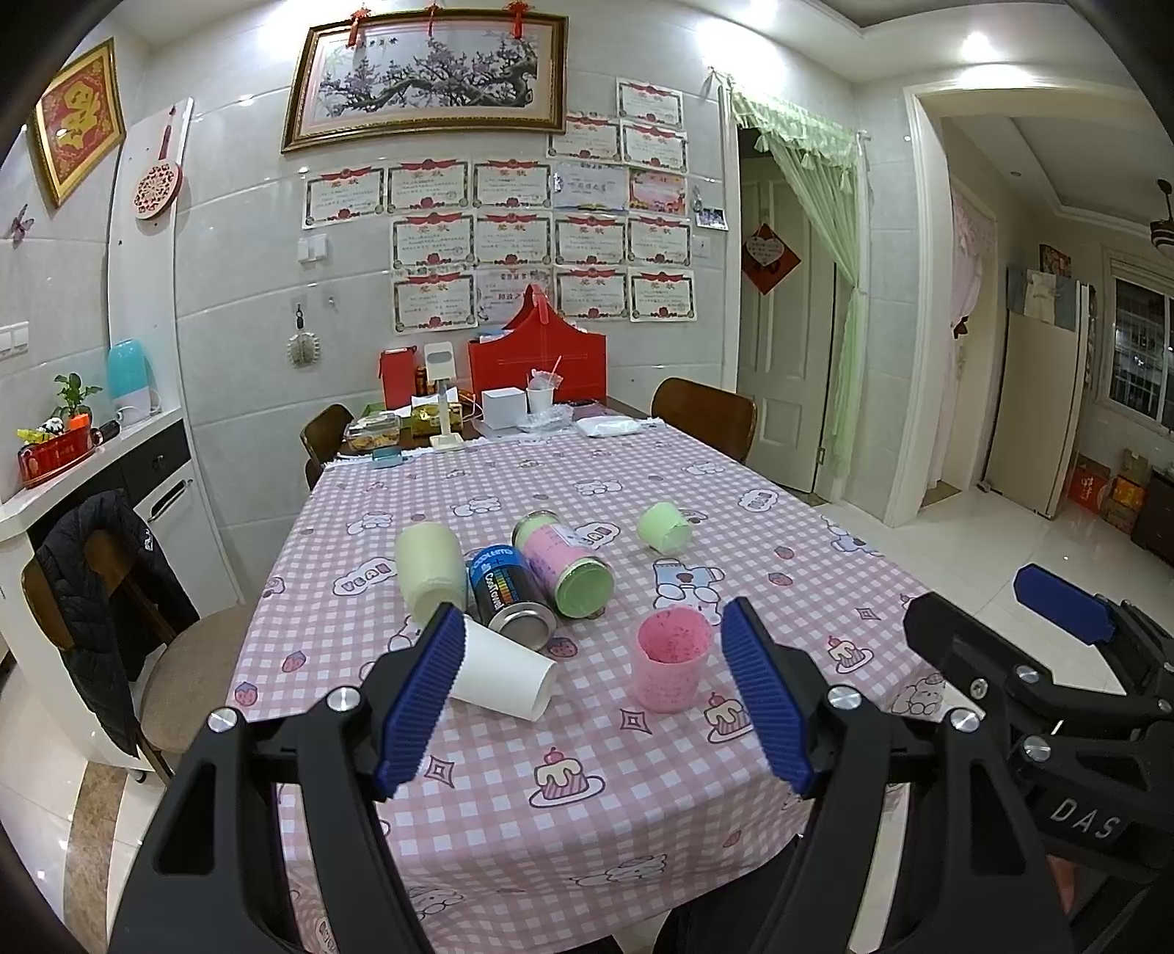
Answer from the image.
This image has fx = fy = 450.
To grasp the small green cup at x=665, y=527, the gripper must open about 6.9 cm.
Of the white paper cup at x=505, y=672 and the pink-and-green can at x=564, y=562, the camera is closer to the white paper cup.
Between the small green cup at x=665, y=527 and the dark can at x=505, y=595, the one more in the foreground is the dark can.
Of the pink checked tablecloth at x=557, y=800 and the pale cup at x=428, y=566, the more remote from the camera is the pale cup.
